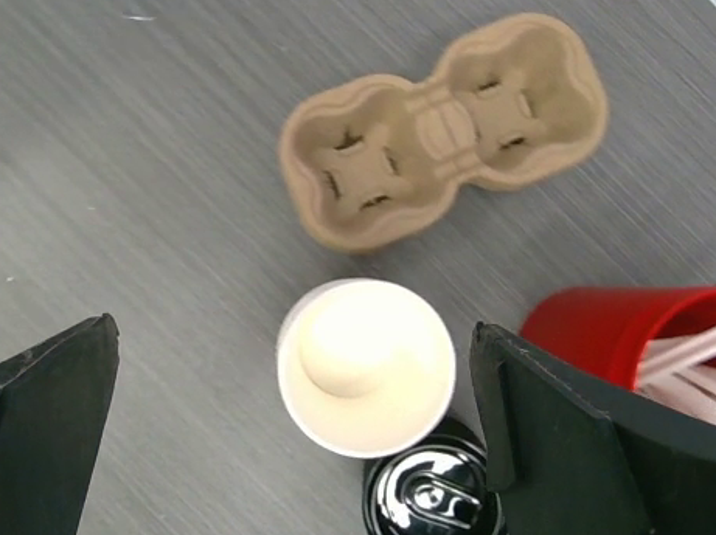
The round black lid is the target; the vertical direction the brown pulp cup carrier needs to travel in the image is down.
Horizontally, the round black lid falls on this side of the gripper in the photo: right
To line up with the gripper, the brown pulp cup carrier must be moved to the left in this image.
